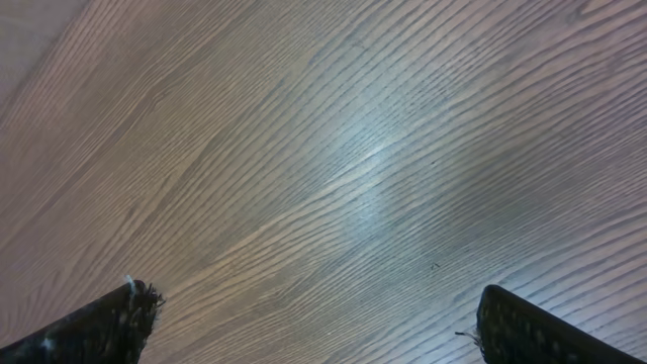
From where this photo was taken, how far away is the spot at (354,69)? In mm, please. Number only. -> 331
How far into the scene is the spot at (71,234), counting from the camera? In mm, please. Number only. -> 472
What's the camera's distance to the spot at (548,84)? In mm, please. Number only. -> 282
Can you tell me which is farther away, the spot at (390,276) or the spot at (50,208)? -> spot at (50,208)
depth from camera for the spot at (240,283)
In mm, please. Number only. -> 394
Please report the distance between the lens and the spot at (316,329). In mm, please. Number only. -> 370
